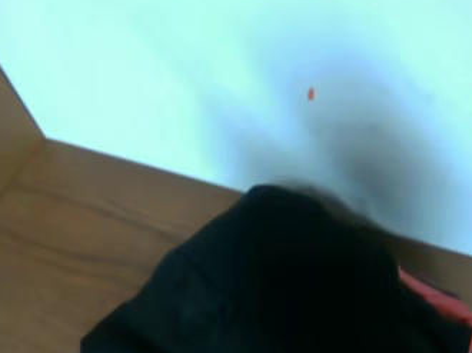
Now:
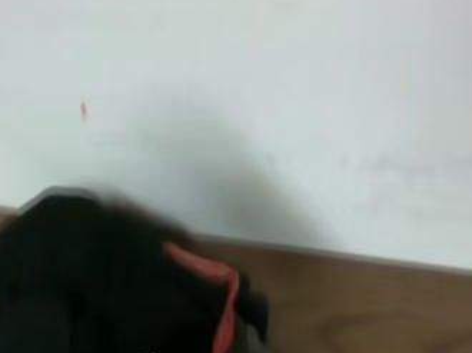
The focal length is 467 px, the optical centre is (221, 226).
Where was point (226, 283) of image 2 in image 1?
[470, 327]
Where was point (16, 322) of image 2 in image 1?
[242, 350]
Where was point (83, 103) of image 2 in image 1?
[311, 88]
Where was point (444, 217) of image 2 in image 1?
out of view
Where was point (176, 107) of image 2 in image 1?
[428, 100]
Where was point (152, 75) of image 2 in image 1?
[410, 61]
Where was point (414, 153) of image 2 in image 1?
out of view
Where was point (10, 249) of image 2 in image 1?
[229, 255]
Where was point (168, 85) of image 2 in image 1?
[427, 74]
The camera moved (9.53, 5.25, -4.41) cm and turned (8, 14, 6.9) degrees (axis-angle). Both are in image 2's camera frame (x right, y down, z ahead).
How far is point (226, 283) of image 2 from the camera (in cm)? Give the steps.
Match in image 1: (470, 327)
Lens distortion: small
Corrected for the turn = (470, 327) rotated by (-8, -14, -6.9) degrees = (357, 362)
Parallax in x = 357 - 226 = 131 px
Pixels from centre = 357 - 221 = 136 px
Depth = (focal length * move right - pixels from centre * move ahead) / parallax = (467 * 9.53 - 136 * (-4.41)) / 131 = (4450.51 - (-599.76)) / 131 = 5050.27 / 131 = 38.6 cm
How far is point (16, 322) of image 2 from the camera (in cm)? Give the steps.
Match in image 1: (242, 350)
Lens distortion: small
Corrected for the turn = (242, 350) rotated by (-8, -14, -6.9) degrees = (145, 429)
Parallax in x = 145 - 16 = 129 px
Pixels from centre = 145 - 221 = -76 px
Depth = (focal length * move right - pixels from centre * move ahead) / parallax = (467 * 9.53 - (-76) * (-4.41)) / 129 = (4450.51 - 335.16) / 129 = 4115.35 / 129 = 31.9 cm
